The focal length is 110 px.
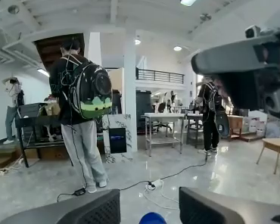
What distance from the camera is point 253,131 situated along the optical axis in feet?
10.116

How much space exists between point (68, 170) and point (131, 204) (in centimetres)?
122.3

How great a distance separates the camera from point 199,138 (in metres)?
2.563

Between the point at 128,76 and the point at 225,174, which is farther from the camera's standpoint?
the point at 128,76

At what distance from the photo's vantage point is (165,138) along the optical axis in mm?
2406

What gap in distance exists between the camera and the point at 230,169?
1313mm

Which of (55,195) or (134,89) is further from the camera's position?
(134,89)

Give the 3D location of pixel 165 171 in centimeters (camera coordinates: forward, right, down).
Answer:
(143.9, 35.6, 83.6)

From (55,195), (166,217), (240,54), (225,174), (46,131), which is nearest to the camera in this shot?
(240,54)

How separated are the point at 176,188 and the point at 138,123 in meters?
1.735

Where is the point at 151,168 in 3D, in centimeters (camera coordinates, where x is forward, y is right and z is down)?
(154.4, 16.8, 83.3)

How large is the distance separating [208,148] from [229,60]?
2.364m

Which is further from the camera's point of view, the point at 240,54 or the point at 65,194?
the point at 65,194

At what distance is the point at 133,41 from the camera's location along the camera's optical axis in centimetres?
227.3

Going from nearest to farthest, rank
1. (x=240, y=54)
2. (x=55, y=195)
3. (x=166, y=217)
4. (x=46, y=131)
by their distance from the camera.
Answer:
(x=240, y=54)
(x=166, y=217)
(x=55, y=195)
(x=46, y=131)

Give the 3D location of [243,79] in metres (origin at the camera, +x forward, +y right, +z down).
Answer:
(0.110, 0.125, -0.046)

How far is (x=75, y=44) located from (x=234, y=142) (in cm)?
395.0

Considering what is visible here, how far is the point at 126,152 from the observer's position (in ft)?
5.940

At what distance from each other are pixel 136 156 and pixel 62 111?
1.484 m

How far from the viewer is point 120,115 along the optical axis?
1.797 m

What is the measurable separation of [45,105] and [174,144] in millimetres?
3066

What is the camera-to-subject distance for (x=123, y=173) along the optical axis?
144.0cm

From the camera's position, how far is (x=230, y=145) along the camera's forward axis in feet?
7.699
